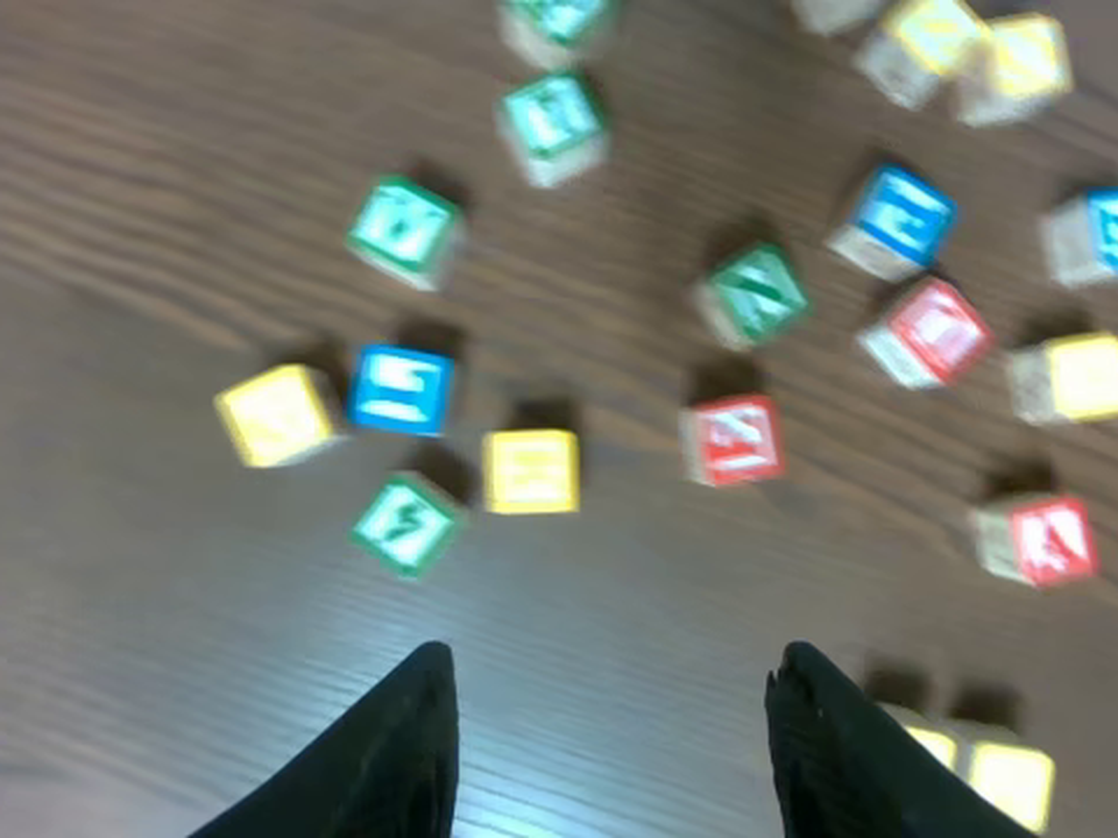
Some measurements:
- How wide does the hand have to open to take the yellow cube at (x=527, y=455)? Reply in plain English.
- Measured across, the yellow cube at (x=527, y=455) comes to 3.4 centimeters.
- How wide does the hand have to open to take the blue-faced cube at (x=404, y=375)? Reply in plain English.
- Measured across, the blue-faced cube at (x=404, y=375) comes to 3.6 centimeters.
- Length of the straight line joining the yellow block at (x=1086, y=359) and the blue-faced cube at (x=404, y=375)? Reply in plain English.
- The yellow block at (x=1086, y=359) and the blue-faced cube at (x=404, y=375) sit about 26.7 centimeters from each other.
